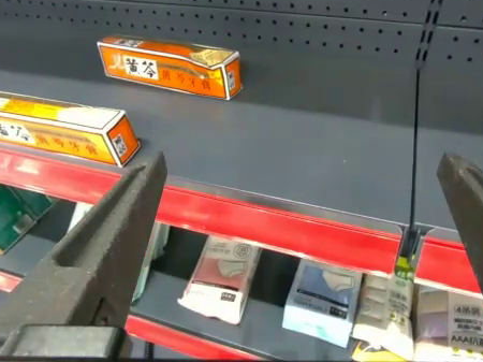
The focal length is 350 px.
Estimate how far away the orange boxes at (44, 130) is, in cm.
35.0
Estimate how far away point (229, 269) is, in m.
0.672
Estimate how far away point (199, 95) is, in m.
0.429
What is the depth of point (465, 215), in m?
0.109
